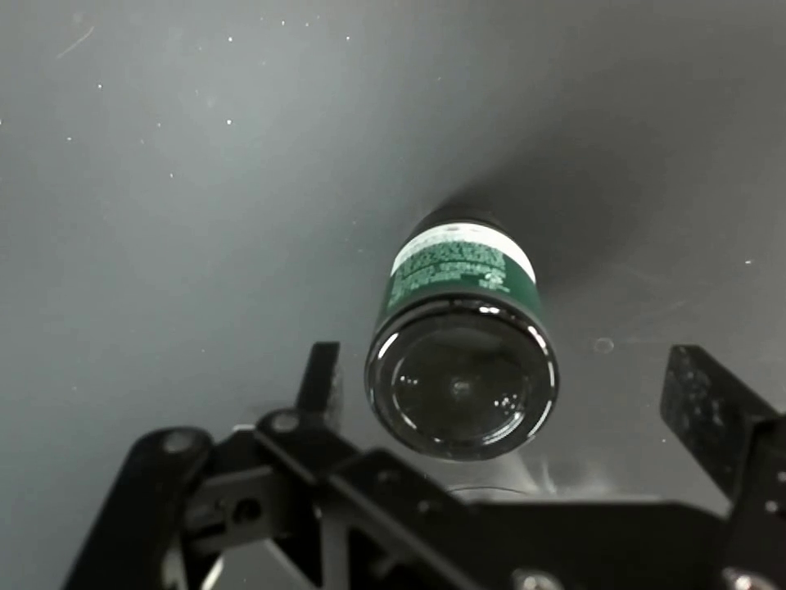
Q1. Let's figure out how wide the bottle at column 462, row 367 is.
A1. 5.7 cm

